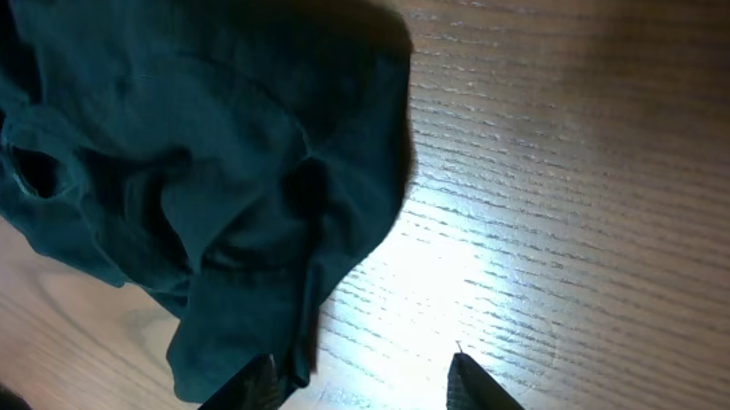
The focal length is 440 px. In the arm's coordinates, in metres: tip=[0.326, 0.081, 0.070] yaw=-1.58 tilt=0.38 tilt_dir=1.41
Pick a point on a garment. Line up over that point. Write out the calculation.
Garment: at (177, 138)
Spot straight below the gripper: (444, 245)
Offset right in the image ≈ -0.110 m
Offset up in the image ≈ 0.036 m
Image right, in the arm's axes = (cos(yaw), sin(yaw)) = (cos(-1.58), sin(-1.58)) = (-0.009, -1.000)
Image up, in the arm's axes = (-sin(yaw), cos(yaw)) = (1.000, -0.009)
Move = offset right · image right + offset up · image up = -0.110 · (-0.009, -1.000) + 0.036 · (1.000, -0.009) = (0.037, 0.110) m
Goal = tip + move = (0.326, 0.081) + (0.037, 0.110) = (0.363, 0.191) m
Distance to move = √(0.037² + 0.110²) = 0.116 m
Lined up before moving (within 0.02 m)? 0.116 ≥ 0.02, so no
